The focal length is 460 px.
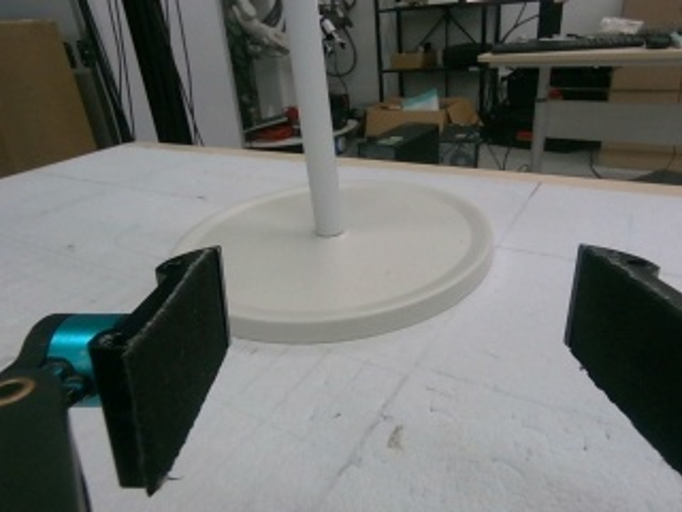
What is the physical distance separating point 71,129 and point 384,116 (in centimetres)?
152.3

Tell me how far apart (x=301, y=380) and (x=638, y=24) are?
186.2 centimetres

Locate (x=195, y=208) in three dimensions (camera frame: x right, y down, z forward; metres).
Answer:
(-0.130, -0.043, 0.414)

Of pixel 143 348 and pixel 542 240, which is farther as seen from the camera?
pixel 542 240

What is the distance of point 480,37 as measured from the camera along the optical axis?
9.225ft

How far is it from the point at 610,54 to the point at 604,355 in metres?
1.452

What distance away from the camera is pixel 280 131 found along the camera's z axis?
2940 millimetres

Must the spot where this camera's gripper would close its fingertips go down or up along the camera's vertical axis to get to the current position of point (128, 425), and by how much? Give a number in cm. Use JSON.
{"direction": "down", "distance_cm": 1.8}

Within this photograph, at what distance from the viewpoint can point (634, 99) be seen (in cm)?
205.9

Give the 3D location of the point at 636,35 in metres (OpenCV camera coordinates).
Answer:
(0.902, -0.675, 1.387)

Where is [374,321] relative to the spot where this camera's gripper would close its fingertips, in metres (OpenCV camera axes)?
(0.005, 0.025, 0.108)

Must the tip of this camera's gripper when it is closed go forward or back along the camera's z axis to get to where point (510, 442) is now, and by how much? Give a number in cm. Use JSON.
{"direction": "forward", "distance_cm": 4.9}

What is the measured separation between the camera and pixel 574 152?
2.497m

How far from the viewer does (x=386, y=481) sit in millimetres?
153

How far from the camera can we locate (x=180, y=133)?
56.64 inches

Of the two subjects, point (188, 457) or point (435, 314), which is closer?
point (188, 457)

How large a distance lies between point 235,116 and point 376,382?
8.419 feet

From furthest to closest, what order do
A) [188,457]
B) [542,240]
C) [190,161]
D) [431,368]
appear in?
1. [190,161]
2. [542,240]
3. [431,368]
4. [188,457]

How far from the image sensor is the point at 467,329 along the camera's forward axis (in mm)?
221

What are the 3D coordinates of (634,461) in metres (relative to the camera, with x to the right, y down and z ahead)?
(0.096, 0.068, 0.149)

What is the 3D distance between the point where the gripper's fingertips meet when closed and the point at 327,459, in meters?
0.084

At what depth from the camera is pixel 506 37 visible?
9.070 feet

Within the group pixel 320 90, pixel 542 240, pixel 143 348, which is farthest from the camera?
pixel 542 240

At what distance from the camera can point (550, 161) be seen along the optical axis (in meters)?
2.410

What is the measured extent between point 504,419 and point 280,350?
0.340ft

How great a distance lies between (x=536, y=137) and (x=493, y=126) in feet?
3.146

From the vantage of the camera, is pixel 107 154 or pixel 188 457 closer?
pixel 188 457
